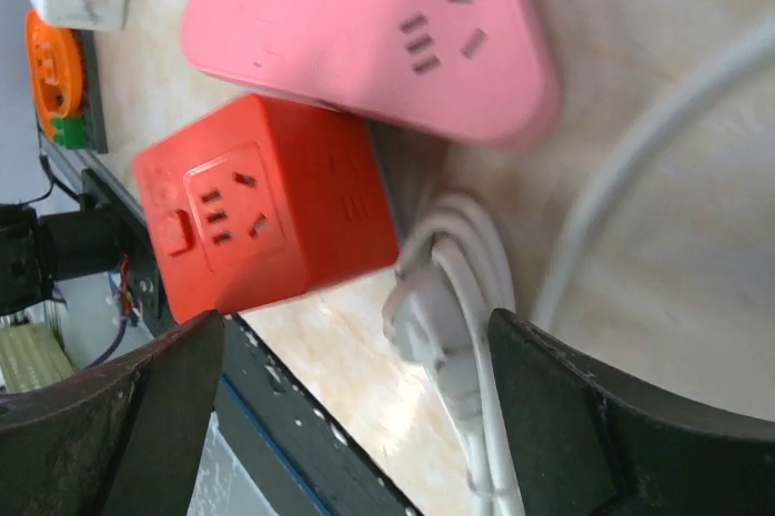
1. Camera distance of the red cube socket? (Unit: cm)
Approximately 13.5 centimeters.
2. Find the true width of the red cube socket. (Unit: cm)
I'd put it at 7.9 centimeters.
